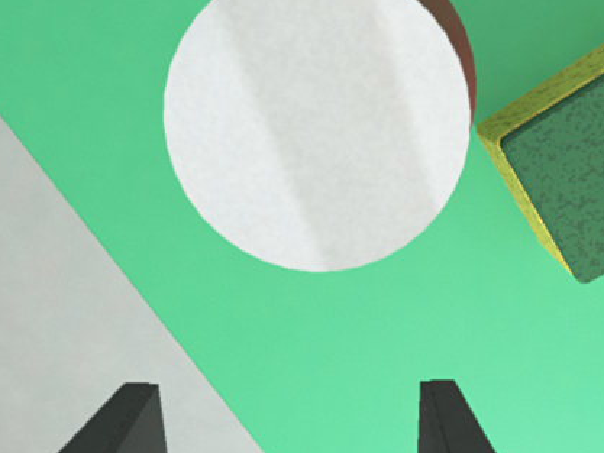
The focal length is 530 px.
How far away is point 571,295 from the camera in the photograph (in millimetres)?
203

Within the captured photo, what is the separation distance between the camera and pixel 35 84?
197mm

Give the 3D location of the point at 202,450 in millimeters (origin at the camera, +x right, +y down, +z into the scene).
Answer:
(-194, 444, 1056)

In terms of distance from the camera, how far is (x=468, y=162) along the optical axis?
191 mm

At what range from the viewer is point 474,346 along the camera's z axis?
0.213 meters

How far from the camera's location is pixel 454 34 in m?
0.081

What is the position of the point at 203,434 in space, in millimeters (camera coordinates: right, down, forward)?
(-189, 408, 1044)

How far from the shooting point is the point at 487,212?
196 mm

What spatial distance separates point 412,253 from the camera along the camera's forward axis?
0.203 m

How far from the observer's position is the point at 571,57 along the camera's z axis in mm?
176

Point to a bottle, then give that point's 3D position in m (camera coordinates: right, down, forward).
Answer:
[322,104], at (0.002, -0.012, 0.051)
